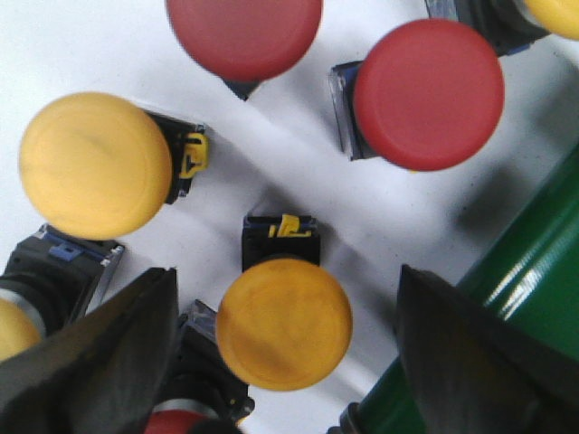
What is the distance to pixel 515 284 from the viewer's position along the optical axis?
0.133m

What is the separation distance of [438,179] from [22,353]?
0.166 m

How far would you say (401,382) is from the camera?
14.1 centimetres

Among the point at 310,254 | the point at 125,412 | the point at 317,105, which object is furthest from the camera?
the point at 317,105

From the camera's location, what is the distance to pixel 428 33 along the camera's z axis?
0.362 ft

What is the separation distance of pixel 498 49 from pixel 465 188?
0.213ft

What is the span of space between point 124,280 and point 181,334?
1.57 inches

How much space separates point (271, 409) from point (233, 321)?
0.111 metres

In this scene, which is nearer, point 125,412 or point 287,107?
point 125,412

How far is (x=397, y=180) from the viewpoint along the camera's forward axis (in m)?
0.194

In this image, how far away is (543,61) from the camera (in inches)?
7.40

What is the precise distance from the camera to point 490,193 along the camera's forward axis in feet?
0.646

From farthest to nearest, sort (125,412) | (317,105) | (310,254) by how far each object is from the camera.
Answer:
(317,105) → (310,254) → (125,412)

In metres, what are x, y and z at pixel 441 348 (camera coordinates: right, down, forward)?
(0.032, 0.032, 0.094)

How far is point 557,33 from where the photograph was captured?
0.116 meters

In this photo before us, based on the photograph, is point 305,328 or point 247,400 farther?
point 247,400

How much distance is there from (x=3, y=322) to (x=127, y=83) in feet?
0.333

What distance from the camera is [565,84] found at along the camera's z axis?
7.49 inches

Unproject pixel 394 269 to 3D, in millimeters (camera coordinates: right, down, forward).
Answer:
(47, 33, 201)

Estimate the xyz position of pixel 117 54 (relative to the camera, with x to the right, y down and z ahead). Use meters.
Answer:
(-0.069, -0.057, 0.178)

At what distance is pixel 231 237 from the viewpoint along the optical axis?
19.4 cm

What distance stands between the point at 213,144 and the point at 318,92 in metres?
0.049

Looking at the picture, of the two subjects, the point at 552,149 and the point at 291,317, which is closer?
the point at 291,317
